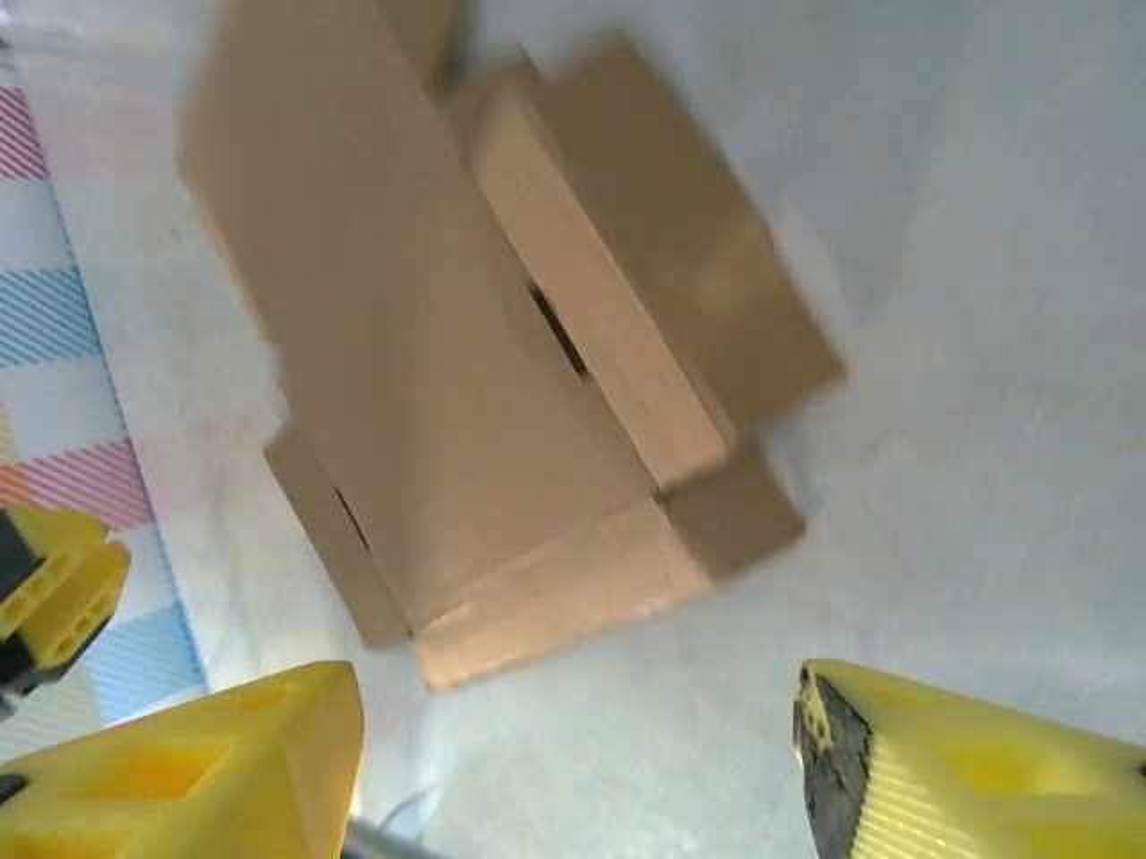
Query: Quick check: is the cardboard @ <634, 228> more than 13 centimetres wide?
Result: no
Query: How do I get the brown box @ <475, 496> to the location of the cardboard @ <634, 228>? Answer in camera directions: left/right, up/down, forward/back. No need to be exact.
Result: right by 6 centimetres, up by 9 centimetres, back by 10 centimetres
